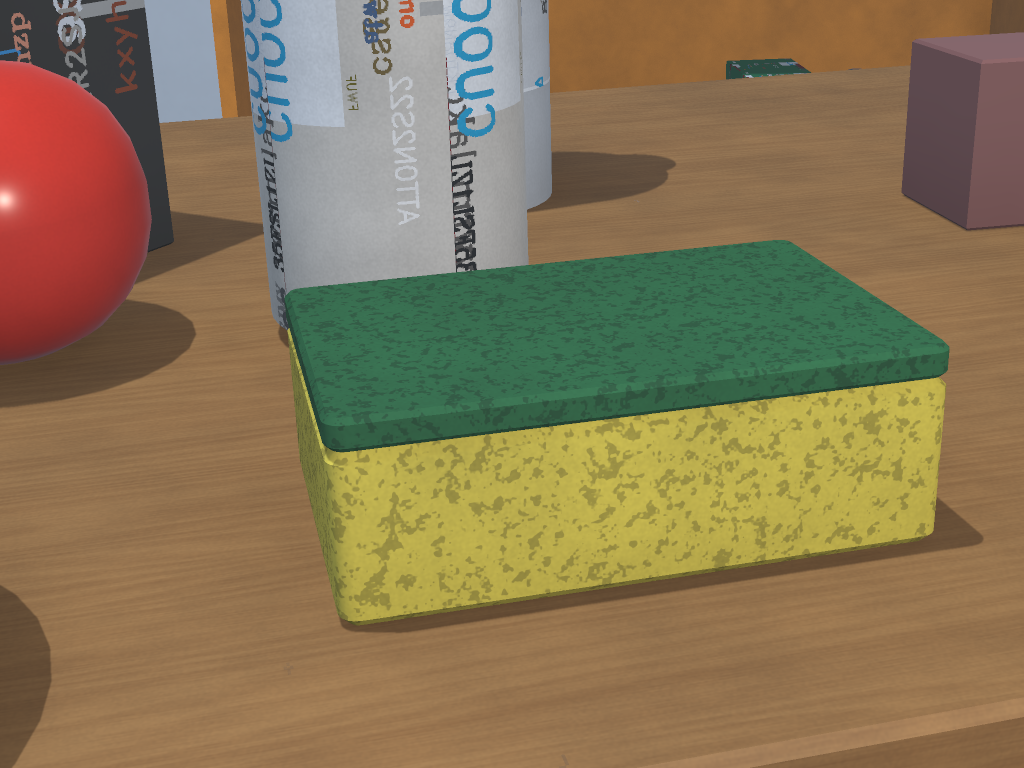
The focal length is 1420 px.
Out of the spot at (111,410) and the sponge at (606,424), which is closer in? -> The sponge at (606,424), by the look of it.
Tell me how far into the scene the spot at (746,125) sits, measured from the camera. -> The camera is 0.603 m from the spot at (746,125).
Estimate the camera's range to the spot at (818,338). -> Depth: 0.251 m.
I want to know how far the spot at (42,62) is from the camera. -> I'd estimate 0.403 m.
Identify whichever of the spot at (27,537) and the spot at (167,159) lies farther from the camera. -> The spot at (167,159) sits farther back.
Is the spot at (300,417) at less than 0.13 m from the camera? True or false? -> false
